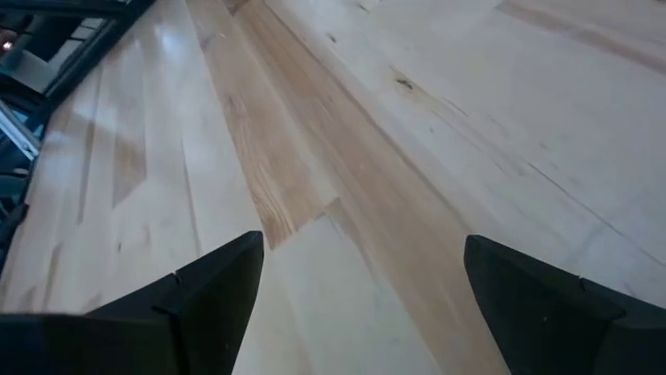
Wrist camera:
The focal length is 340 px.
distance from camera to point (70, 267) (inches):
11.0
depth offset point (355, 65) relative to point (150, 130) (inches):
-4.8
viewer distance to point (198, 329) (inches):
2.6
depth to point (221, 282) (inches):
3.0
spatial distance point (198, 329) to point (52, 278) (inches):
12.3
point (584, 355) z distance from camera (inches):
2.5
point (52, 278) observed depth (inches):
11.4
